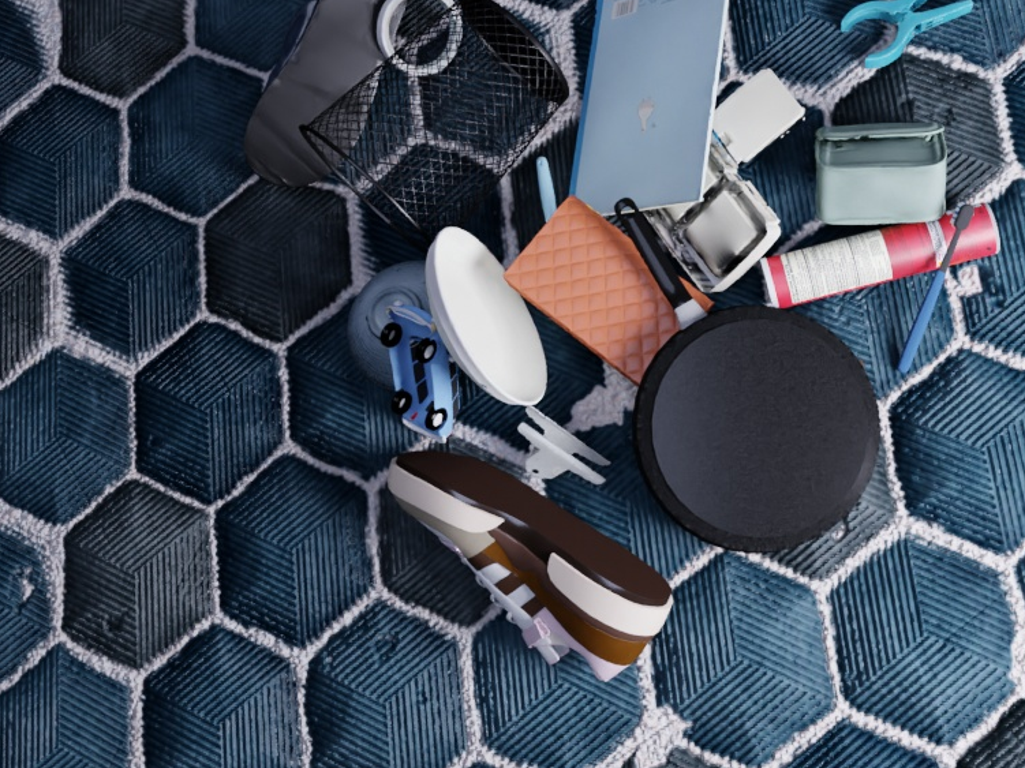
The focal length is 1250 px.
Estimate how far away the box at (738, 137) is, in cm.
118.3
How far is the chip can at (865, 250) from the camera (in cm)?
117.6
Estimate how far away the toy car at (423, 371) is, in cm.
118.6
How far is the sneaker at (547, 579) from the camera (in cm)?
114.7
